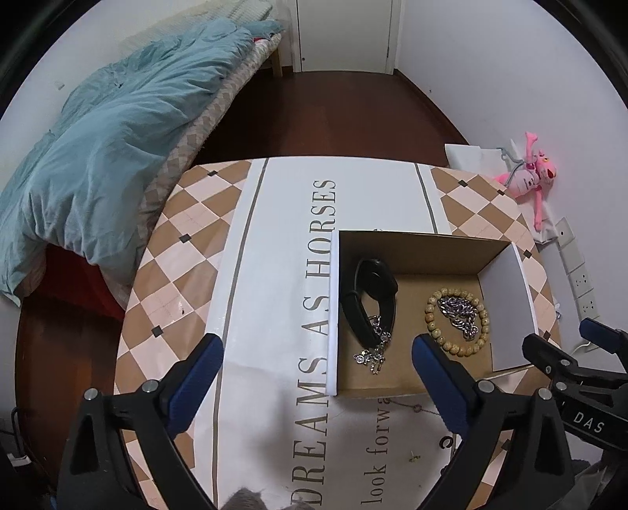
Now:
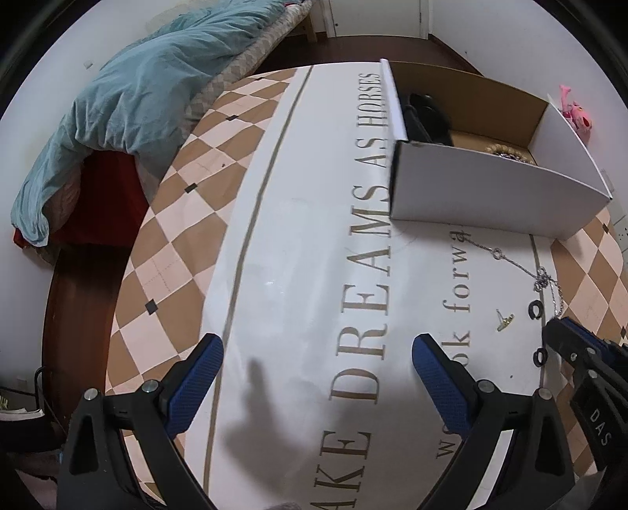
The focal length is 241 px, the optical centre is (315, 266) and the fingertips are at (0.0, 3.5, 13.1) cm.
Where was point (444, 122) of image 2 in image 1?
[390, 288]
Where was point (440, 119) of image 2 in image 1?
[386, 285]
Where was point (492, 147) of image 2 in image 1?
[437, 296]
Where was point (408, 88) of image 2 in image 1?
[358, 253]
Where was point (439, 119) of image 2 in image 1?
[385, 285]
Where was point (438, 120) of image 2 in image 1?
[385, 285]
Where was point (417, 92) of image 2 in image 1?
[367, 257]
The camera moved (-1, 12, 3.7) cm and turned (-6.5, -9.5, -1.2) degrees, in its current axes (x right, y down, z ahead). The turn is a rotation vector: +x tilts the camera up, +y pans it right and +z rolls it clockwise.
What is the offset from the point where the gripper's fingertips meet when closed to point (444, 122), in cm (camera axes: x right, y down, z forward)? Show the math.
Same point in image 1: (390, 288)
Lens distortion: too large to triangulate
Depth by eye ~ 15.5 cm
Right of the camera ~ 10.9 cm
Down from the camera ~ -12.1 cm
From the fingertips = (right, down, depth) - fingertips = (10.9, -12.1, 15.5) - (0.0, 3.5, 13.1) = (10.9, -15.6, 2.4) cm
Between the fingers? no
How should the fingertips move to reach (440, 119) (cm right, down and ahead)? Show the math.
Same point in image 1: (386, 285)
Lens distortion: too large to triangulate
Depth by eye ~ 15.6 cm
Right of the camera ~ 10.6 cm
Down from the camera ~ -12.5 cm
From the fingertips = (right, down, depth) - fingertips = (10.6, -12.5, 15.6) - (0.0, 3.5, 13.1) = (10.6, -16.0, 2.5) cm
Between the fingers? no
